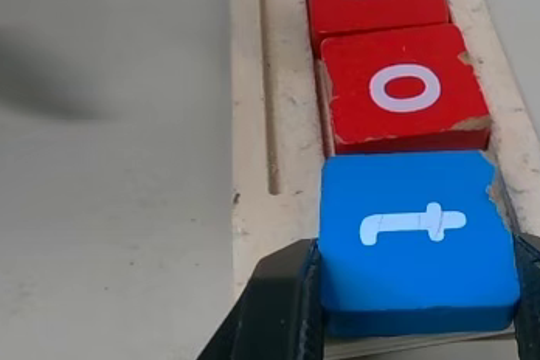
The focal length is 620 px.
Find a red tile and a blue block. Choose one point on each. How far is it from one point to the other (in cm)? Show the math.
Red tile: at (404, 92), depth ≈ 12.1 cm
Blue block: at (415, 236), depth ≈ 9.6 cm
Gap in the image plane ≈ 2.7 cm
Depth gap = 12.1 − 9.6 = 2.5 cm
Straight-line distance = √(gap in the image plane² + depth gap²) = √(2.7² + 2.5²) = 3.7 cm
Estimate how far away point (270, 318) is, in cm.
7.2
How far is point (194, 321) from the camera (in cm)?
10.7
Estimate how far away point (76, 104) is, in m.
0.137
